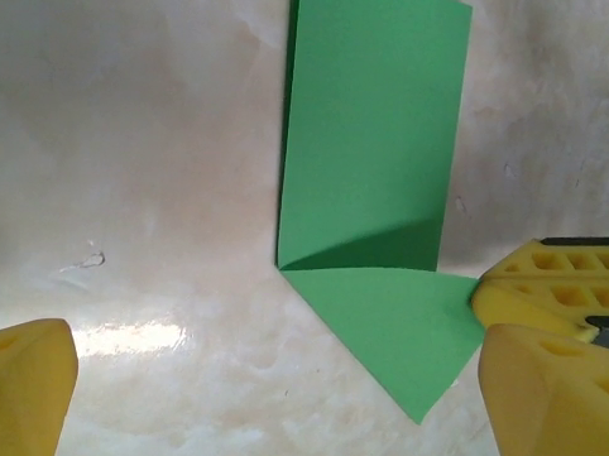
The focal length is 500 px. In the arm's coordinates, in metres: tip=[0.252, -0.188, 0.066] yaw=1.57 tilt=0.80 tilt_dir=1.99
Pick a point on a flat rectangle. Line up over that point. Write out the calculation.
Flat rectangle: at (374, 124)
Going straight down, the gripper lands at: (139, 270)
Offset right in the image ≈ 0.094 m
Offset up in the image ≈ 0.035 m
Image right, in the arm's axes = (cos(yaw), sin(yaw)) = (cos(1.57), sin(1.57)) = (0.001, 1.000)
Image up, in the arm's axes = (-sin(yaw), cos(yaw)) = (-1.000, 0.001)
Move = offset right × image right + offset up × image up = 0.094 × (0.001, 1.000) + 0.035 × (-1.000, 0.001) = (-0.035, 0.094) m
New position = tip + move = (0.252, -0.188) + (-0.035, 0.094) = (0.217, -0.094) m
Length of the move = √((-0.035)² + 0.094²) = 0.100 m
Lined up to begin with (within 0.02 m)? 0.100 ≥ 0.02, so no
